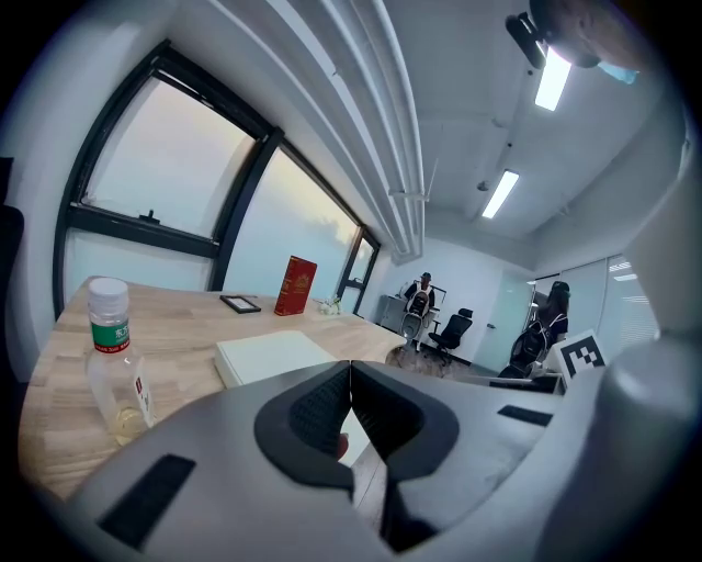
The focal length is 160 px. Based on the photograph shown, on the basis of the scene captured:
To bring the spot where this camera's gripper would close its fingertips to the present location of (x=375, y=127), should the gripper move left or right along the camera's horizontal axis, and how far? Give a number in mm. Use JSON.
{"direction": "right", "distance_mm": 165}

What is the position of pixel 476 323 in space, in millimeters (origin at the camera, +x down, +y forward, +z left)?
(875, 2869, -2602)

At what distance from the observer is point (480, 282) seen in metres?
2.940

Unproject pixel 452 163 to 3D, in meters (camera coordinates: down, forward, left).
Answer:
(-1.822, 2.014, -1.593)

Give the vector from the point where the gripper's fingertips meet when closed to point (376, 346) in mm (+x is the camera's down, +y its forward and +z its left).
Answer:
(249, 620, -118)

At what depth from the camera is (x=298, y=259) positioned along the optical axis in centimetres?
69.8

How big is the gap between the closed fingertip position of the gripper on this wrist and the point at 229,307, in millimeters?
652

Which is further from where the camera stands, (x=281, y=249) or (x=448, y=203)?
(x=448, y=203)

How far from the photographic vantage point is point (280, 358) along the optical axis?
31.4 centimetres

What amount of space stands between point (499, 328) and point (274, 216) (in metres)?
4.166

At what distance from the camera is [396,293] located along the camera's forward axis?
3.691 meters

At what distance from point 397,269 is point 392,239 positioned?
124.9cm

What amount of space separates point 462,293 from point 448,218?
1.723m

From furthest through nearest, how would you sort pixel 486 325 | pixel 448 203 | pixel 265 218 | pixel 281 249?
pixel 448 203, pixel 486 325, pixel 281 249, pixel 265 218

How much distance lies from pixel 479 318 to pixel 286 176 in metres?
3.935

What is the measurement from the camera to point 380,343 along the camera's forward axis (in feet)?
2.586

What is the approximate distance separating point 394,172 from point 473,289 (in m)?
2.991

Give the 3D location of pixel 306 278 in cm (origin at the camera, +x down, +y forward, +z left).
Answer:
(-1.1, 78.5, 20.6)

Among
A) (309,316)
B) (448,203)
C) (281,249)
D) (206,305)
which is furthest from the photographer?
(448,203)

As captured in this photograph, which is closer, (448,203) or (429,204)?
(448,203)

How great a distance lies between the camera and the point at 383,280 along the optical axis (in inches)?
120.44

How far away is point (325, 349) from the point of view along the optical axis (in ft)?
1.769

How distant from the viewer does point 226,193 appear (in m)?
0.816

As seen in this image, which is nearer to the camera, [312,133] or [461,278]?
[312,133]

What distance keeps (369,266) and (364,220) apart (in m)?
1.119

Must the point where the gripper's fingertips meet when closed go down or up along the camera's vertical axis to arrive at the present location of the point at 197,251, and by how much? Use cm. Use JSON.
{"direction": "up", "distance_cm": 21.6}

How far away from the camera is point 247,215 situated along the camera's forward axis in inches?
38.48
